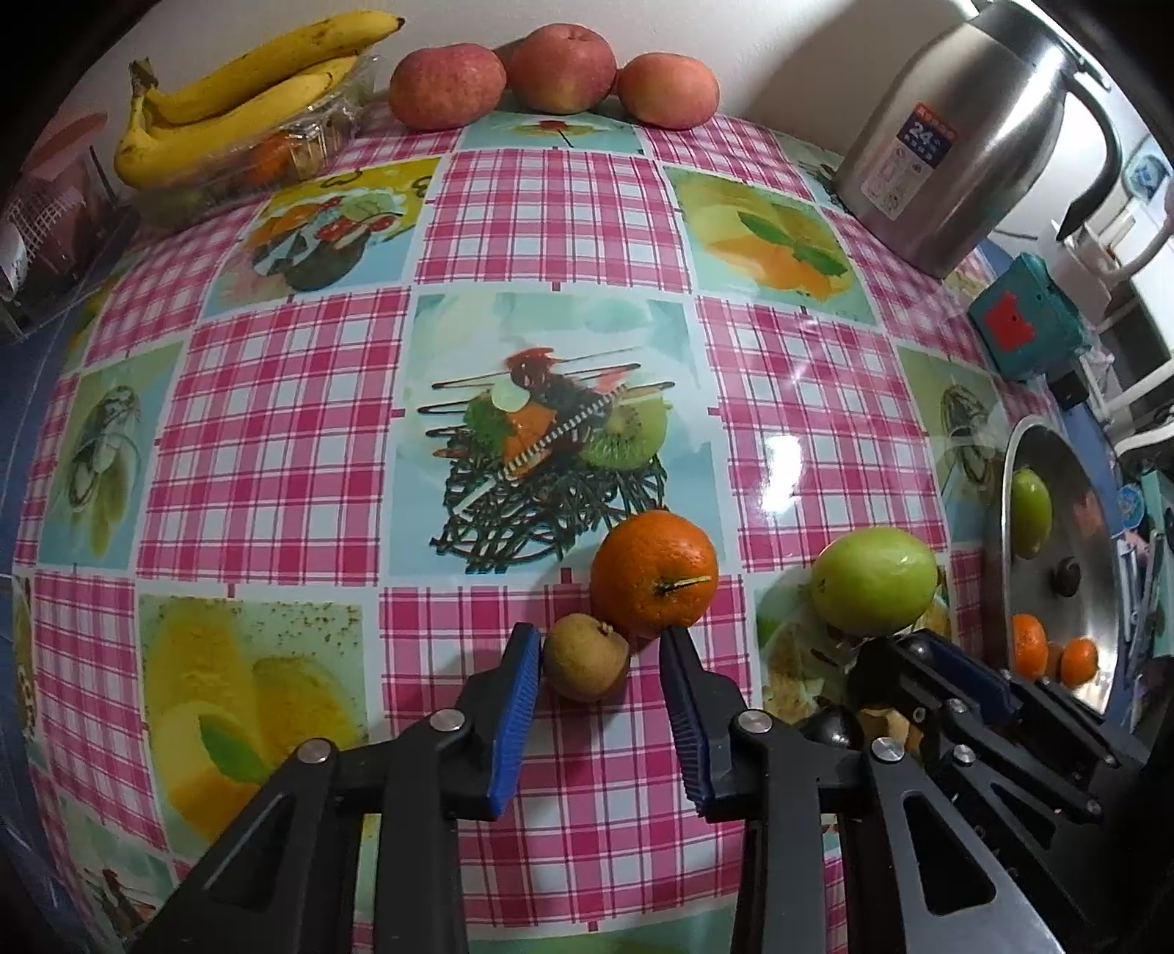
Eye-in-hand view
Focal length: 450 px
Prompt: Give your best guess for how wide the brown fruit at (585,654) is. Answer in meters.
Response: 0.024m

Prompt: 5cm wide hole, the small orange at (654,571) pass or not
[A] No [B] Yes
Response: B

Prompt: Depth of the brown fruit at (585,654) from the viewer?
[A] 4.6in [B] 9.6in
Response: A

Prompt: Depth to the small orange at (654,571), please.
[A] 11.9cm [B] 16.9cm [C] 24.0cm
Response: A

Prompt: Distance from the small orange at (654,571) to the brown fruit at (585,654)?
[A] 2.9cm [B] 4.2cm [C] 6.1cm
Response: A

